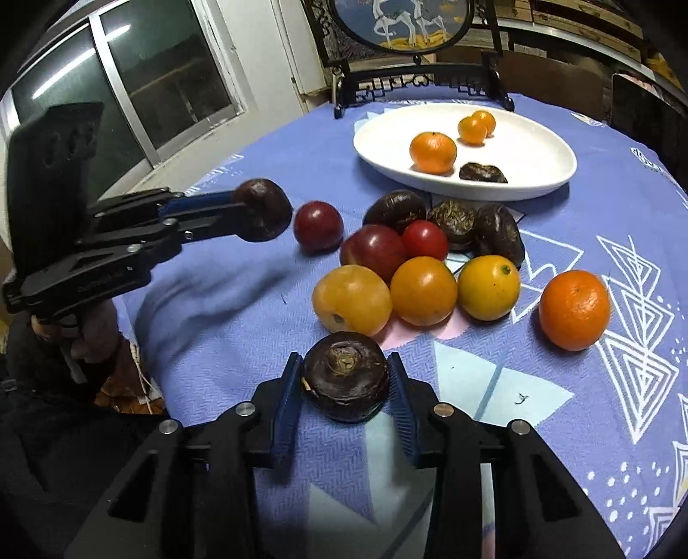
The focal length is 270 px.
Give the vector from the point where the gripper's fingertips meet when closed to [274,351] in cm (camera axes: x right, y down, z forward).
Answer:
(-4.3, -0.1, 2.2)

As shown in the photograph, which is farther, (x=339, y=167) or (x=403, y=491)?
(x=339, y=167)

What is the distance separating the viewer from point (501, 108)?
38.8 centimetres

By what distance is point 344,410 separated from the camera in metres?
0.099

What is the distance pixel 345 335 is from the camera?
0.404 ft

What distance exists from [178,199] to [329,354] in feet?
0.403

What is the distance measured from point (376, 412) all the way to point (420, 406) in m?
0.040

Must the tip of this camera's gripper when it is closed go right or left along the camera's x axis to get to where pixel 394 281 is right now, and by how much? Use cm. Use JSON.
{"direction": "right", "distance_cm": 2.4}

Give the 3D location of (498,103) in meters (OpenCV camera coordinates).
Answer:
(0.344, -0.427, 0.408)

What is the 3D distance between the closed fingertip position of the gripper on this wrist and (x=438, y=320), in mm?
52

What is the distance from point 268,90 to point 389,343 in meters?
1.531

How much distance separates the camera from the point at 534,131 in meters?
0.229

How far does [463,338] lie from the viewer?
0.133 metres

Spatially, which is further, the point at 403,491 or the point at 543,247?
the point at 543,247

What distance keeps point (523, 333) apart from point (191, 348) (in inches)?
8.19

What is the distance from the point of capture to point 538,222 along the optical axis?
0.173 meters

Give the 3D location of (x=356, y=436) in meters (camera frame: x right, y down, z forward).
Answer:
(0.005, 0.066, 0.109)

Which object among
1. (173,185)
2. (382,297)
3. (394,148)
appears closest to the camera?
(382,297)

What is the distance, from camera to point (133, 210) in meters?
0.126

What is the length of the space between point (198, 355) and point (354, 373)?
0.107 metres

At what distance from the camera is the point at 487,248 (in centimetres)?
14.4

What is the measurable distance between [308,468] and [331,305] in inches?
3.09

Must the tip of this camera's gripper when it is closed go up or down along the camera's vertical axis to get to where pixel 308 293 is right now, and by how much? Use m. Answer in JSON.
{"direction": "up", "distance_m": 0.036}

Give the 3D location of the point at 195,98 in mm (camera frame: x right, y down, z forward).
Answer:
(-766, -986, 904)

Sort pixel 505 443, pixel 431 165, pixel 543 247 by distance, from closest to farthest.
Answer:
pixel 505 443, pixel 543 247, pixel 431 165

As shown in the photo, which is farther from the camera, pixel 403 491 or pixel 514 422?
pixel 403 491

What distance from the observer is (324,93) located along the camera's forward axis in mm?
1307
